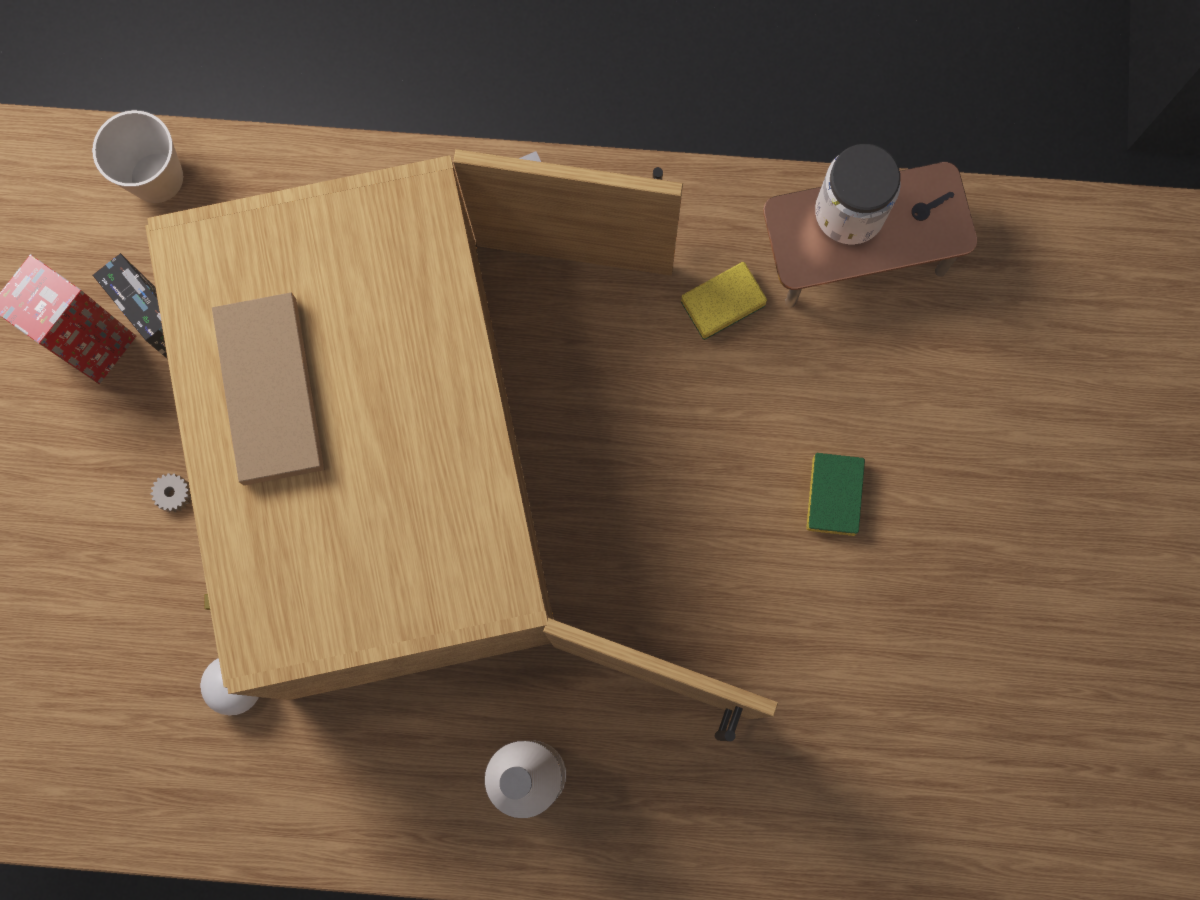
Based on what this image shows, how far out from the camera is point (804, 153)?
267.6 cm

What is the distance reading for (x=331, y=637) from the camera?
1.507m

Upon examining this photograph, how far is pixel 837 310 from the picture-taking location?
1852mm

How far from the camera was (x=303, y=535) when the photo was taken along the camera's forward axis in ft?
5.002

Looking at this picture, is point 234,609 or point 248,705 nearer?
point 234,609

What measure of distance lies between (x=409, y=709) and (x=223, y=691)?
0.208 metres

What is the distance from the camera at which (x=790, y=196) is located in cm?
177.3

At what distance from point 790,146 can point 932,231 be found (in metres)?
0.956

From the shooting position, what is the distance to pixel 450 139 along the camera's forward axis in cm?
189.5

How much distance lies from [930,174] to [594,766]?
771mm

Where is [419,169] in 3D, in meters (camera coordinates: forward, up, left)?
(1.590, 0.285, 0.184)

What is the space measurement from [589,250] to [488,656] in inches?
18.95

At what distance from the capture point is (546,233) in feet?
5.826

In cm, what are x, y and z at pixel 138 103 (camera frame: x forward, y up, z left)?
(270.5, 60.0, 79.9)

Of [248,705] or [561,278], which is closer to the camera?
[248,705]

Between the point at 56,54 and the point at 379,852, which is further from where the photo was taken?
the point at 56,54

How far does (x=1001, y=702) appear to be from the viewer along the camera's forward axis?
176.8 centimetres
